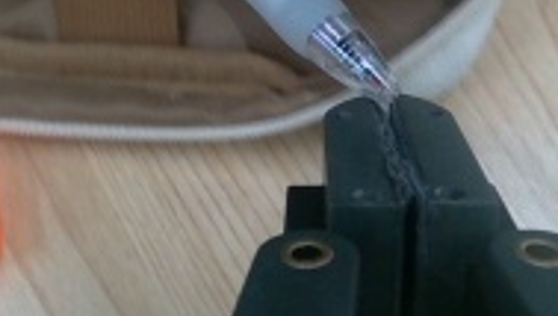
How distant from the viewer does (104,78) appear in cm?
12.5

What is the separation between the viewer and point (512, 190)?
4.47 inches

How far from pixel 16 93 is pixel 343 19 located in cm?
7.0

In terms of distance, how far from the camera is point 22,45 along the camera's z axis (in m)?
0.127

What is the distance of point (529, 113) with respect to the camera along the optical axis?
4.64 inches

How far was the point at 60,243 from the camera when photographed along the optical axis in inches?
4.90

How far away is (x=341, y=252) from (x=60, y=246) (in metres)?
0.072

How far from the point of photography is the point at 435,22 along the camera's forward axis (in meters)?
0.108

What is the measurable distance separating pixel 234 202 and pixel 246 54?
0.028m

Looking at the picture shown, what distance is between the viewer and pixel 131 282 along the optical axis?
120 mm

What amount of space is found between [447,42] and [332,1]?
2.5 cm

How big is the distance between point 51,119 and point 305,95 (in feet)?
0.170

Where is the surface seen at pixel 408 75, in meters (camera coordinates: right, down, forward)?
(0.021, -0.013, 0.101)

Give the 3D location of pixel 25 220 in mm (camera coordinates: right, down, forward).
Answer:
(-48, 12, 127)

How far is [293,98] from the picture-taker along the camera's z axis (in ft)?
0.359

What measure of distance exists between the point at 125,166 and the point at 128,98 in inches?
0.54

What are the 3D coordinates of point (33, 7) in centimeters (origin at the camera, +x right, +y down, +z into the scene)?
(-5.0, -3.1, 13.2)

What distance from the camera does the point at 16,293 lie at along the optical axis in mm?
122

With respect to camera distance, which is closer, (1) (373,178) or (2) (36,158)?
(1) (373,178)
